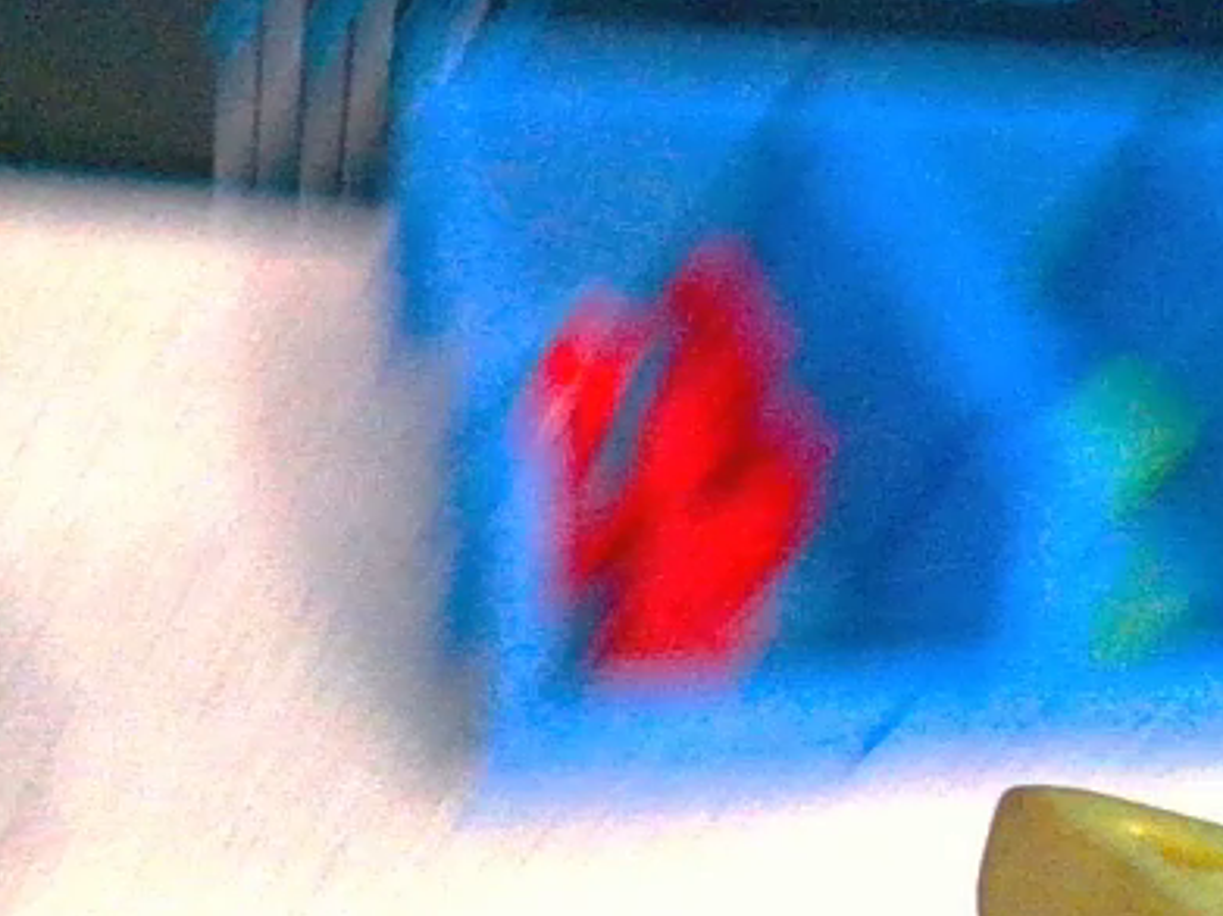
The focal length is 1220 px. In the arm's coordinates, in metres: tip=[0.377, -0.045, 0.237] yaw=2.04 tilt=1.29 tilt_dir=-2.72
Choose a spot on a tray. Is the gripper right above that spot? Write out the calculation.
Tray: at (939, 704)
Spot straight below the gripper: below the picture
Offset right in the picture ≈ 0.155 m
Offset up in the picture ≈ 0.137 m
Picture right, in the arm's axes = (cos(yaw), sin(yaw)) = (cos(2.04), sin(2.04)) = (-0.452, 0.892)
Picture up, in the arm's axes = (-sin(yaw), cos(yaw)) = (-0.892, -0.452)
Move = offset right × picture right + offset up × picture up = 0.155 × (-0.452, 0.892) + 0.137 × (-0.892, -0.452) = (-0.192, 0.076) m
New position = tip + move = (0.377, -0.045) + (-0.192, 0.076) = (0.185, 0.031) m
Distance to move = √((-0.192)² + 0.076²) = 0.206 m
Lined up (within 0.02 m)? 0.206 ≥ 0.02, so no
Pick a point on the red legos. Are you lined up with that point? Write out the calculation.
Red legos: at (686, 458)
Spot straight below the gripper: below the picture
Offset right in the picture ≈ 0.106 m
Offset up in the picture ≈ 0.243 m
Picture right, in the arm's axes = (cos(yaw), sin(yaw)) = (cos(2.04), sin(2.04)) = (-0.452, 0.892)
Picture up, in the arm's axes = (-sin(yaw), cos(yaw)) = (-0.892, -0.452)
Move = offset right × picture right + offset up × picture up = 0.106 × (-0.452, 0.892) + 0.243 × (-0.892, -0.452) = (-0.265, -0.015) m
New position = tip + move = (0.377, -0.045) + (-0.265, -0.015) = (0.112, -0.060) m
Distance to move = √((-0.265)² + (-0.015)²) = 0.265 m
Lined up (within 0.02 m)? 0.265 ≥ 0.02, so no
